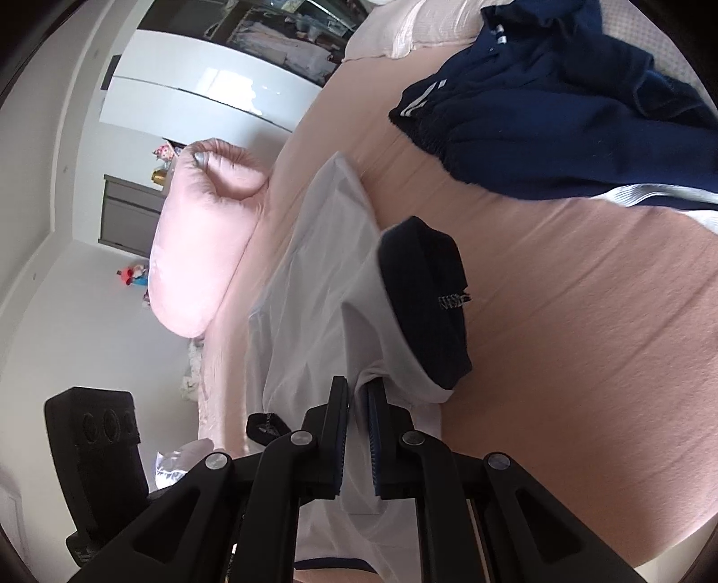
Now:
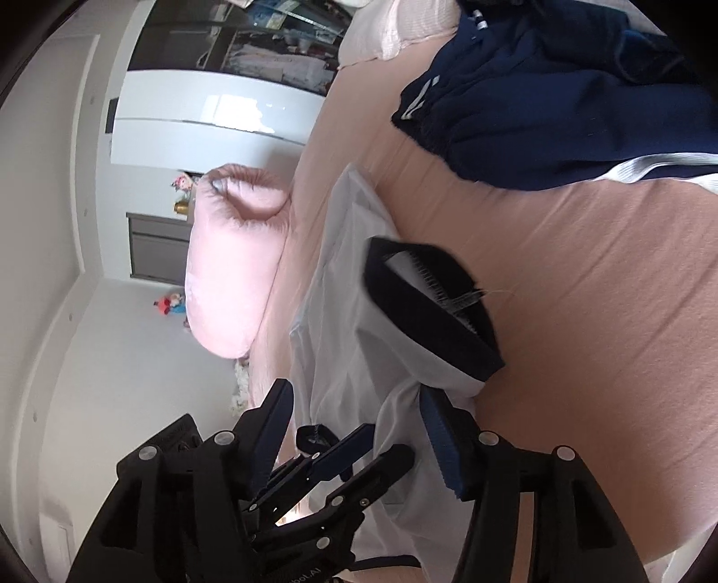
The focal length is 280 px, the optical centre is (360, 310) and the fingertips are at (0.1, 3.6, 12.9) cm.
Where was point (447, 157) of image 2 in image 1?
[443, 156]
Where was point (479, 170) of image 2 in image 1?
[474, 173]
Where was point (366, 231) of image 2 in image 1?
[344, 220]
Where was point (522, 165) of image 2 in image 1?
[520, 174]
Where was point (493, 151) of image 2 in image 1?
[492, 156]
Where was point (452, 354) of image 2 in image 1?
[426, 352]
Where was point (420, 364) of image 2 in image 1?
[395, 357]
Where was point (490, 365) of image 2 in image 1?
[460, 369]
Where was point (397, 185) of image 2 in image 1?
[384, 178]
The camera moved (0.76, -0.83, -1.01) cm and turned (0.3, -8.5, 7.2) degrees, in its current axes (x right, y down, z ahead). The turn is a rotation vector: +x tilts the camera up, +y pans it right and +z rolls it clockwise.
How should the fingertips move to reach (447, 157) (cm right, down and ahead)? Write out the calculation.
Match in image 1: (443, 156)
Lens distortion: too large to triangulate
Depth ≈ 18.5 cm
Right of the camera ≈ 6.7 cm
Down from the camera ≈ -11.8 cm
From the fingertips = (right, down, depth) − fingertips = (6.7, -11.8, 18.5) − (0.1, 3.6, 12.9) = (6.6, -15.4, 5.6) cm
Is that point where the fingertips would close? no
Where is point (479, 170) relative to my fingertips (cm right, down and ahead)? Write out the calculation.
Match in image 1: (474, 173)
Lens distortion: too large to triangulate
Depth ≈ 15.8 cm
Right of the camera ≈ 8.0 cm
Down from the camera ≈ -9.4 cm
From the fingertips = (right, down, depth) − fingertips = (8.0, -9.4, 15.8) − (0.1, 3.6, 12.9) = (7.9, -13.0, 2.9) cm
Is that point where the fingertips would close? no
